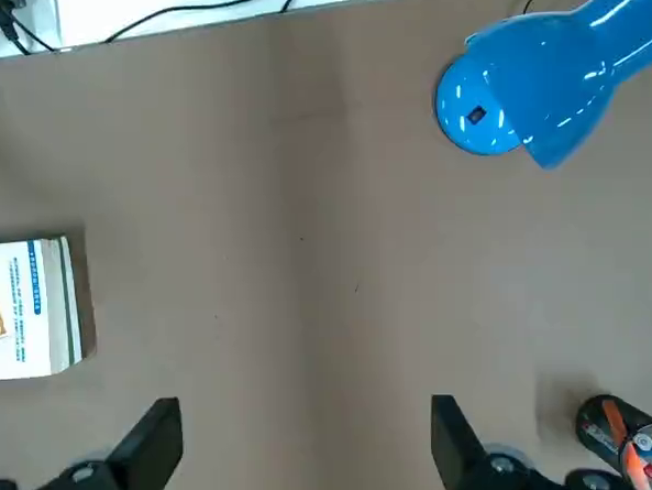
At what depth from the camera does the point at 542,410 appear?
0.572 metres

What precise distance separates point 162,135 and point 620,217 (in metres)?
0.631

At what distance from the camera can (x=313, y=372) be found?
576 mm

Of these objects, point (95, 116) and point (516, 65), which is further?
point (95, 116)

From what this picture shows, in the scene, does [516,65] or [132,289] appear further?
[132,289]

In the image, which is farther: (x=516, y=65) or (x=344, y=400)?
(x=344, y=400)

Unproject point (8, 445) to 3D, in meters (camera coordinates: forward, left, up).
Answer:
(0.583, 0.434, -0.273)

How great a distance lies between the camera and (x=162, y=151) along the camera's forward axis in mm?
578

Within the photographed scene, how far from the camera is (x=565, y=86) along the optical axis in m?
0.257

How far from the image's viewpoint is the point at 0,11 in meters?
0.558

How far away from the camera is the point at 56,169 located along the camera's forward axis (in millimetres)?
580

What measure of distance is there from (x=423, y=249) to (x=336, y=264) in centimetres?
11.9

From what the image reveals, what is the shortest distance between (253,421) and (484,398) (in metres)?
0.316

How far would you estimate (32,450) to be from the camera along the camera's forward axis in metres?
0.583

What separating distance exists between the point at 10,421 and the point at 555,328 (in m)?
0.755

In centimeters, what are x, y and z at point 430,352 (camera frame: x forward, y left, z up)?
(57.4, -14.2, -14.6)

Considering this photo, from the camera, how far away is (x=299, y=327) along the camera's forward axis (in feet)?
1.889

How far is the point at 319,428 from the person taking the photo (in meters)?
0.576

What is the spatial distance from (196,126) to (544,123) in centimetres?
45.2

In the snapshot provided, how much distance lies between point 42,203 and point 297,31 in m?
0.416

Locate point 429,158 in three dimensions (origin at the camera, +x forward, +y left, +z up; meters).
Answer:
(0.572, -0.139, 0.117)
